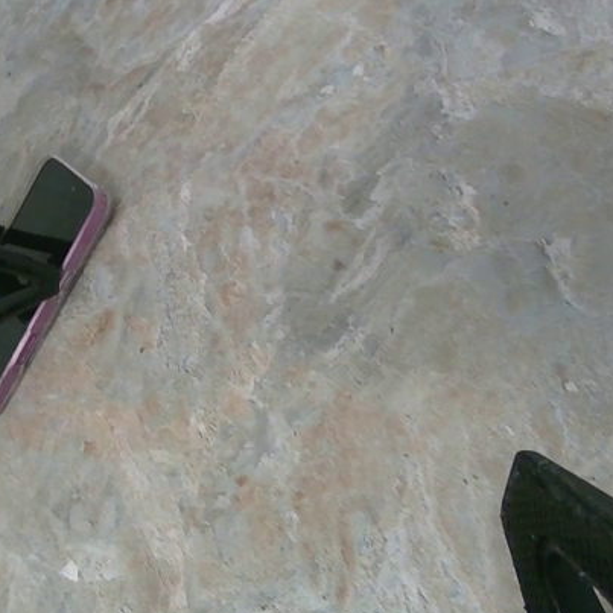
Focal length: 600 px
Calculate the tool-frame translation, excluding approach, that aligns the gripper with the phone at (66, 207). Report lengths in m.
0.100 meters left, 0.043 meters down
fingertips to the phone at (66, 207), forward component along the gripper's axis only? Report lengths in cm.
24.5 centimeters
